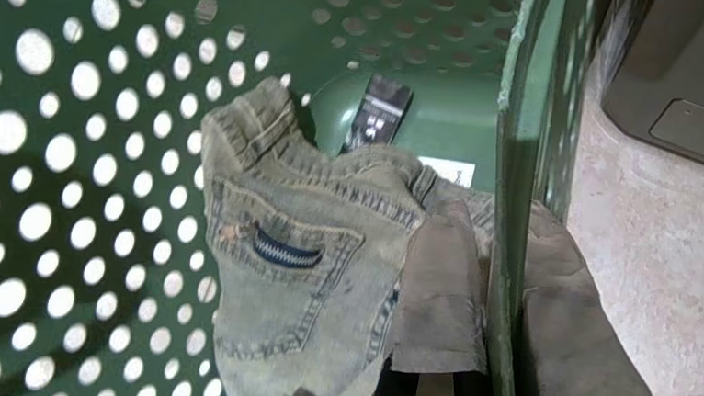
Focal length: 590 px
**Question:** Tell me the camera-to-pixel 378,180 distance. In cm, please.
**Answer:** 40.5 cm

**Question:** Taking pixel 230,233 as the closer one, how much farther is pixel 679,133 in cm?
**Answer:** 26.8 cm

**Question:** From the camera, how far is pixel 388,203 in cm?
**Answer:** 38.4 cm

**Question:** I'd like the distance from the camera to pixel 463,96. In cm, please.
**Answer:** 46.6 cm

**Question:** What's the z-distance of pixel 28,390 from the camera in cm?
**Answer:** 30.4 cm

